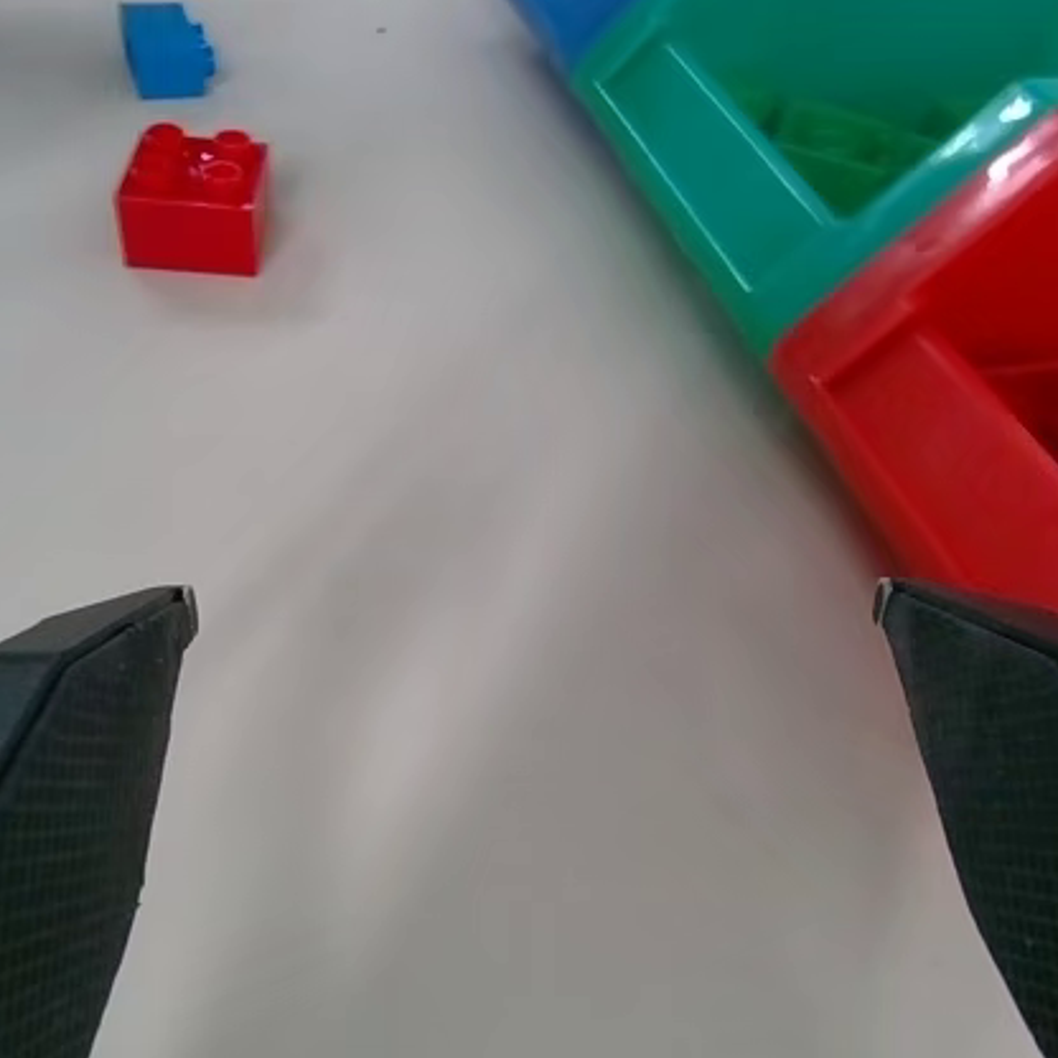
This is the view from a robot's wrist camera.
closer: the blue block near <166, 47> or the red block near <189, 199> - The red block.
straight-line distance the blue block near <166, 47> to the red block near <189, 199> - 3.4 in.
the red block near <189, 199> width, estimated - 1.3 in.
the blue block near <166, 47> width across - 1.0 in.
